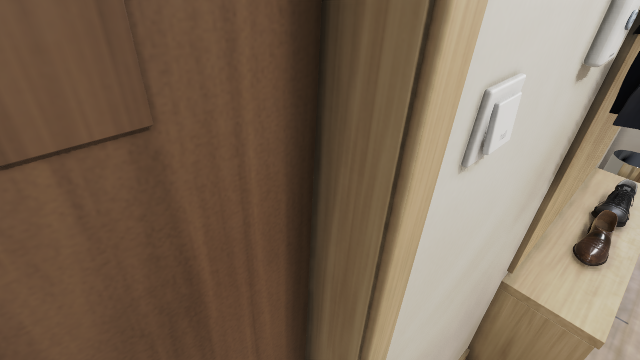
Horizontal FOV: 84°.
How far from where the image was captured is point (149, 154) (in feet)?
0.68

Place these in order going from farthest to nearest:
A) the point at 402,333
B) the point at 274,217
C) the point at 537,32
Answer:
the point at 402,333, the point at 537,32, the point at 274,217

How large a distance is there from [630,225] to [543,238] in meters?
0.41

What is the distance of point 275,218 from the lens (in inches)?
12.36

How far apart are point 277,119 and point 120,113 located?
10.9 cm

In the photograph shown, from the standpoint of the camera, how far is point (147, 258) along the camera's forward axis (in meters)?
0.24

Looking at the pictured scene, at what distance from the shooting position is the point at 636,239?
4.406ft

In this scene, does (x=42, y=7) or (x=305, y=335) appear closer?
(x=42, y=7)

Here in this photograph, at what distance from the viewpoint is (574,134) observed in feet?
2.72

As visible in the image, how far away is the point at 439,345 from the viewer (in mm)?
810

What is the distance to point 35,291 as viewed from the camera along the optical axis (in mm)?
195

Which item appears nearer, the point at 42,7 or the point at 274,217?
the point at 42,7

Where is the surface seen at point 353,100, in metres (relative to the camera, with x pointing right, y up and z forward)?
(0.025, 0.059, 0.261)

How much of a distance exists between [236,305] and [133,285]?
0.372ft

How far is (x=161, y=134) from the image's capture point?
0.20 metres

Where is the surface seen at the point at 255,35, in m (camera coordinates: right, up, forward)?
(-0.040, 0.090, 0.220)

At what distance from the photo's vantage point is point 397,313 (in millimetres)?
389

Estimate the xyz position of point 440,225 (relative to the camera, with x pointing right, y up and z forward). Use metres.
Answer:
(0.136, -0.051, 0.397)

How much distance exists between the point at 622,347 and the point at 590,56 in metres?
1.55

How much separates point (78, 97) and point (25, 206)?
0.199 ft

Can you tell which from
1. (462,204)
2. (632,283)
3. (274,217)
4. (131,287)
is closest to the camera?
(131,287)

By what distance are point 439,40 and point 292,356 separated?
1.393 ft

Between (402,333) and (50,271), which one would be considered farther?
(402,333)
